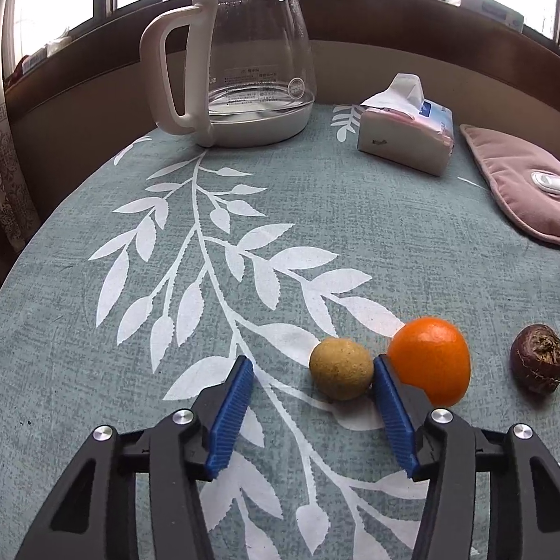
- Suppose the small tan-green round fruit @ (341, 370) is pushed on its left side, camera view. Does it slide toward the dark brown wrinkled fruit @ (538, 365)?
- Yes
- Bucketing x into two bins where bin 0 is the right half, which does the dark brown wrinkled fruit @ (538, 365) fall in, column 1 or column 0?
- Column 0
